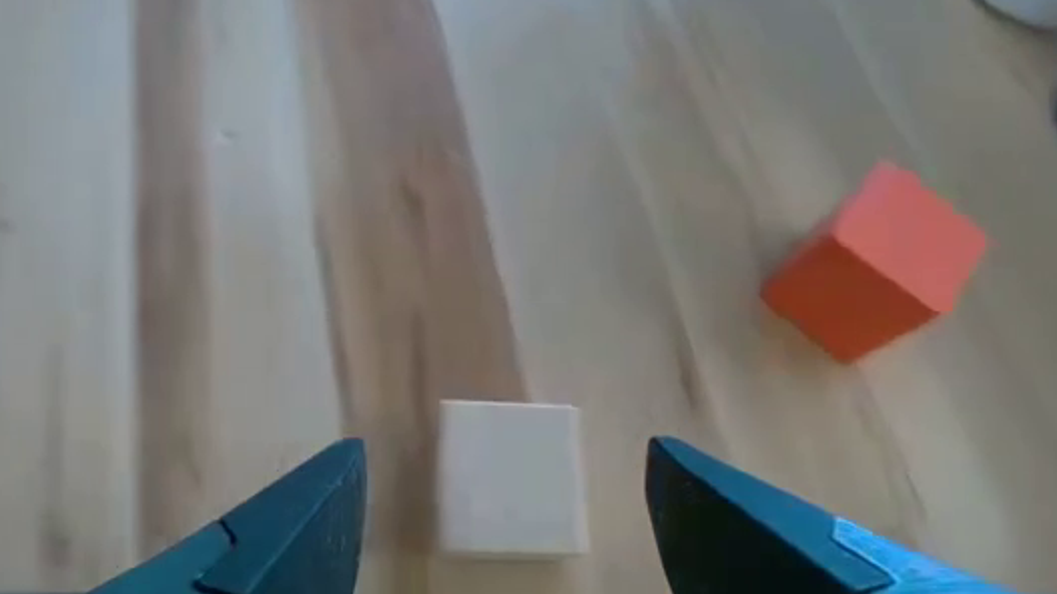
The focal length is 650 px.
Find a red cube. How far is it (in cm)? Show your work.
Pixel: (875, 259)
Endpoints: (827, 223), (927, 319)
Size in pixels = sqrt((927 - 827)^2 + (319 - 223)^2) = 139 px
Real size: about 3.0 cm
Depth = focal length * real size / size in pixels = 650 * 3.0 / 139 = 14.0 cm
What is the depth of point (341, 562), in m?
0.09
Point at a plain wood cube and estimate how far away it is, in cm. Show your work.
Pixel: (508, 474)
Endpoints: (512, 404), (512, 556)
Size in pixels = 556 - 404 = 152 px
Real size: about 3.1 cm
Depth = focal length * real size / size in pixels = 650 * 3.1 / 152 = 13.3 cm
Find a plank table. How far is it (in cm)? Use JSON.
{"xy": [37, 291], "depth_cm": 15.0}
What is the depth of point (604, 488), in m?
0.14
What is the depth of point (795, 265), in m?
0.16
